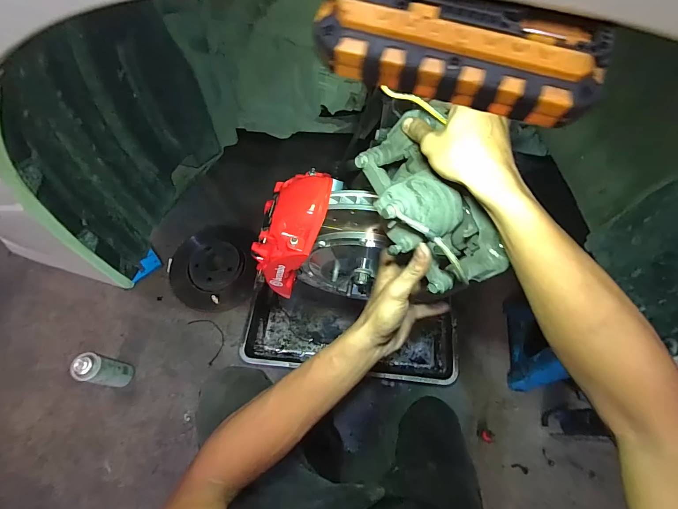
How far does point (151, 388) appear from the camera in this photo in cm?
93.8

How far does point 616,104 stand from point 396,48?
25.21 inches

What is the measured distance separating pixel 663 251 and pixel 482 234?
0.34 metres

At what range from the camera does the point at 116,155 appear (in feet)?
1.79

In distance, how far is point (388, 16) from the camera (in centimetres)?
12.4

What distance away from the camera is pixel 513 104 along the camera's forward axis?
0.13 metres

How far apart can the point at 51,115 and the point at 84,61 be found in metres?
0.09

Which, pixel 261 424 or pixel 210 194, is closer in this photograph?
pixel 261 424

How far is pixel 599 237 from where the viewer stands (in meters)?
0.65

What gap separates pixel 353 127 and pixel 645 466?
743 mm

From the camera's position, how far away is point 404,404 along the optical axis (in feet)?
3.05

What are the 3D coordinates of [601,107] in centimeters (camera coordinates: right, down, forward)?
(45.4, -25.3, 58.9)

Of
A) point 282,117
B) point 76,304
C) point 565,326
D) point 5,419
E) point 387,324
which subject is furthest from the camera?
point 76,304

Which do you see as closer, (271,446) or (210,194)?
(271,446)

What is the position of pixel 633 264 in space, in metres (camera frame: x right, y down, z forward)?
(0.485, 0.017, 0.561)

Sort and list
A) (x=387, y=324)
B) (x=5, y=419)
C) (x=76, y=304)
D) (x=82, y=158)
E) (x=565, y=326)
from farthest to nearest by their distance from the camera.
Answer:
(x=76, y=304), (x=5, y=419), (x=82, y=158), (x=387, y=324), (x=565, y=326)

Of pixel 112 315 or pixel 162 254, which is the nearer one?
pixel 112 315

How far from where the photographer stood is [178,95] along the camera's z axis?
24.17 inches

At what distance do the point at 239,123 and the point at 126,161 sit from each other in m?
0.28

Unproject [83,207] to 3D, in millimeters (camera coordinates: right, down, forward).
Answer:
(-368, -68, 491)

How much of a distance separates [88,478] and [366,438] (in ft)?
2.32

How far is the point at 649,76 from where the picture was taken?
19.81 inches

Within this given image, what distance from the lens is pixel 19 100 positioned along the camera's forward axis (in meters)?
0.34
